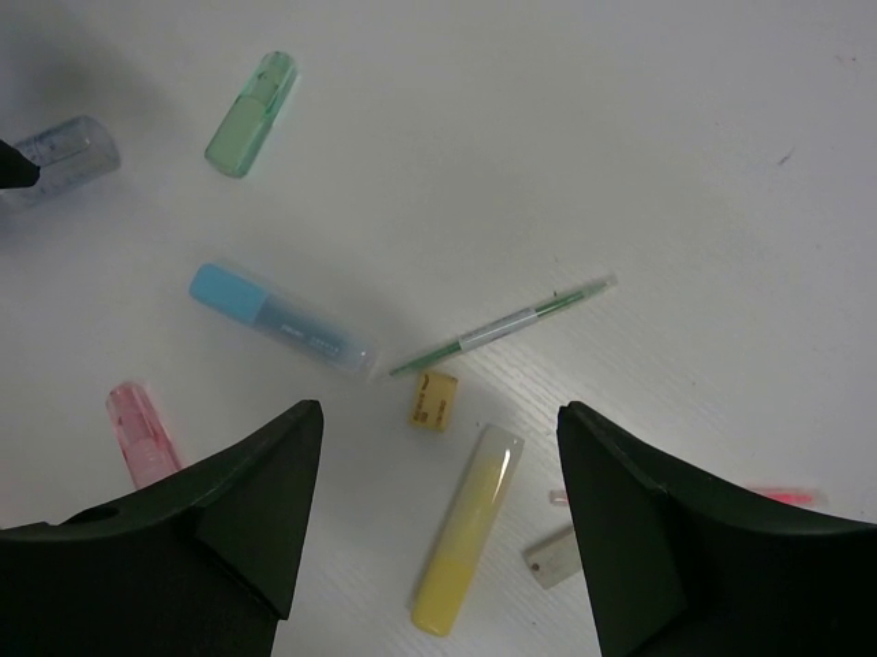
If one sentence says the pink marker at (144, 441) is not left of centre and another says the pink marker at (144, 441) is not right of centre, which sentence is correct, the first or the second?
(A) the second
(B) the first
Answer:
A
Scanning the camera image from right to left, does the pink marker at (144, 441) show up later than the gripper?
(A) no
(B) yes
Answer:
B
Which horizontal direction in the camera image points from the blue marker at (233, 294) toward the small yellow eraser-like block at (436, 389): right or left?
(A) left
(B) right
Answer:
B
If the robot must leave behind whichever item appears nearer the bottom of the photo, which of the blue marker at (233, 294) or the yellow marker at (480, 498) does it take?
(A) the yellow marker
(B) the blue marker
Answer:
B
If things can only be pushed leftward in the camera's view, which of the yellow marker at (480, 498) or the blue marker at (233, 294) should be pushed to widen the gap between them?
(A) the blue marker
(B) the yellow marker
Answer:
A
